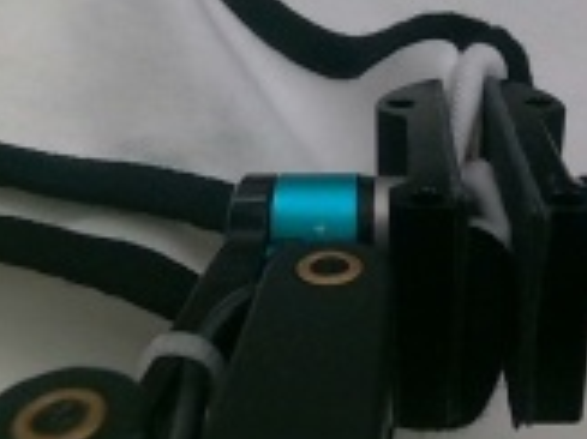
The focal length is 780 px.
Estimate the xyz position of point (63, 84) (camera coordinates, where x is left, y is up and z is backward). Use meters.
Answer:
(0.049, 0.030, -0.173)

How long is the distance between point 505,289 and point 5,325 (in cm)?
9.2

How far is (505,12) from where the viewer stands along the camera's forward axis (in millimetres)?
190

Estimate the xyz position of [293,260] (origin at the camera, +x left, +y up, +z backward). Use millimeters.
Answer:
(0, -4, -77)

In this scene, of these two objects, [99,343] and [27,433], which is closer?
[27,433]

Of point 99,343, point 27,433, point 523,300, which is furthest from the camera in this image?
point 99,343

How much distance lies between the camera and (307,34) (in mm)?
183

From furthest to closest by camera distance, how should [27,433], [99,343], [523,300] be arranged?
[99,343], [523,300], [27,433]

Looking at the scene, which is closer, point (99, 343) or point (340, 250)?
point (340, 250)

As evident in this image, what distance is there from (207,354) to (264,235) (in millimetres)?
19

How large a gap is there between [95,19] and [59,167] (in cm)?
4.4

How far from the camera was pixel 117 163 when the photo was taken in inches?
6.17

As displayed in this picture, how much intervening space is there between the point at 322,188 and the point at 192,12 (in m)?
0.110

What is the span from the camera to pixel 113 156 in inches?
6.42

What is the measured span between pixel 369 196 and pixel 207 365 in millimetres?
28

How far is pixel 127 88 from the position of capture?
0.173m

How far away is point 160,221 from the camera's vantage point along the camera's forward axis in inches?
5.78

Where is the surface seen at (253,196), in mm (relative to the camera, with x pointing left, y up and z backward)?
(4, 3, -91)

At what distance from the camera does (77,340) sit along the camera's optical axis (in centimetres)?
14.1

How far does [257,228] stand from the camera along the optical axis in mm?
89

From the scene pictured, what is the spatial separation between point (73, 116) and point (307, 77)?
5.1 centimetres

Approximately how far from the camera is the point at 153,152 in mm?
163
